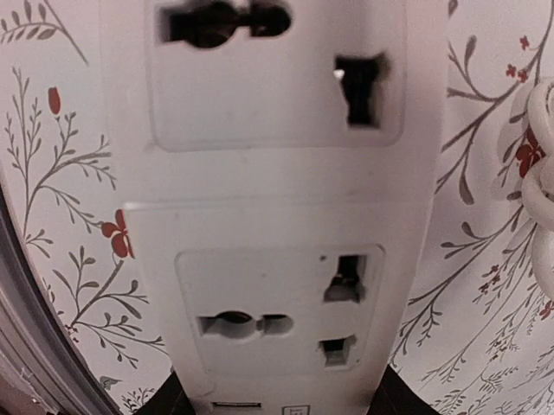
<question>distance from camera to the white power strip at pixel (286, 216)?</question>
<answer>About 1.8 in.</answer>
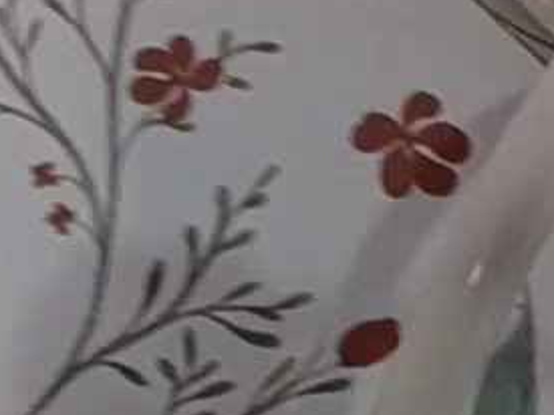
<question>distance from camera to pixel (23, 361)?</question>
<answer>About 3.5 in.</answer>
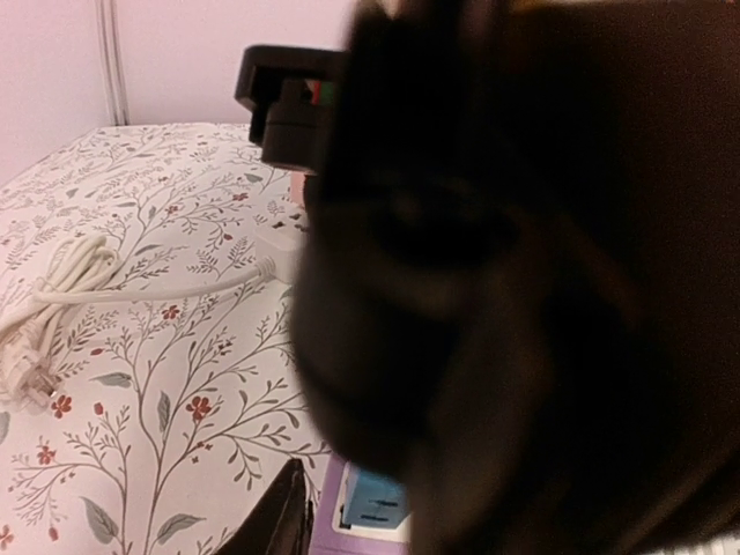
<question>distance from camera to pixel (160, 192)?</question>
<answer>About 16.1 in.</answer>
